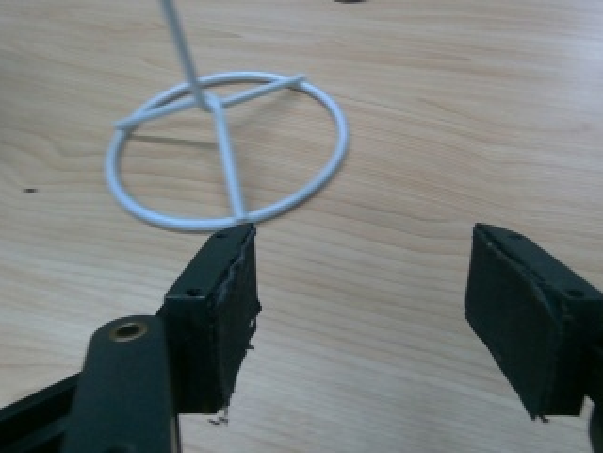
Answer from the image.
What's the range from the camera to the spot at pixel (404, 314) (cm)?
Approx. 15.9 cm.

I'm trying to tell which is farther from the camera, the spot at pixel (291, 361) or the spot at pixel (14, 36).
The spot at pixel (14, 36).

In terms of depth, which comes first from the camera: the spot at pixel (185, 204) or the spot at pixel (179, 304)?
The spot at pixel (179, 304).

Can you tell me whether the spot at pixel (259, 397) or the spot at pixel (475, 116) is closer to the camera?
The spot at pixel (259, 397).

